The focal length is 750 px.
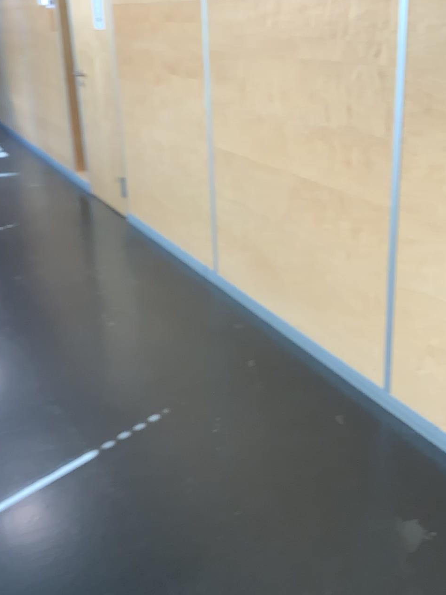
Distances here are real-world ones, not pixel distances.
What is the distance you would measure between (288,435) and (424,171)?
1.09 meters

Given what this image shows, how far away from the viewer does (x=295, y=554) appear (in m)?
2.25

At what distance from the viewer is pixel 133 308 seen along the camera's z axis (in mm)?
4057

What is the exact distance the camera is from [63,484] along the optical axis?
2.61m

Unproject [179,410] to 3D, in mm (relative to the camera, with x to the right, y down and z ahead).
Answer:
(-178, 457, 3062)

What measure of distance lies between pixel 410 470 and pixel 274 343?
114 cm

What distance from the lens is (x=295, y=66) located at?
306cm

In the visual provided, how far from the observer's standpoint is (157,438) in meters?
2.87

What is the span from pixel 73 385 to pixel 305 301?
42.7 inches

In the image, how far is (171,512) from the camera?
2.45m

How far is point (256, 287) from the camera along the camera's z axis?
382 centimetres

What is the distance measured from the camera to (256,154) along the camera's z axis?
3.50 metres

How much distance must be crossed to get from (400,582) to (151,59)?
3322mm

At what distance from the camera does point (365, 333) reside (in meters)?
2.99

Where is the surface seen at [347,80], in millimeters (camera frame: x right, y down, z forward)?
(457, -795, 2758)

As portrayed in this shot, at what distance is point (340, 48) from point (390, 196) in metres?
0.59

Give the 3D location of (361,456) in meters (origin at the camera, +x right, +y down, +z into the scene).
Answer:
(0.49, 0.57, 2.72)
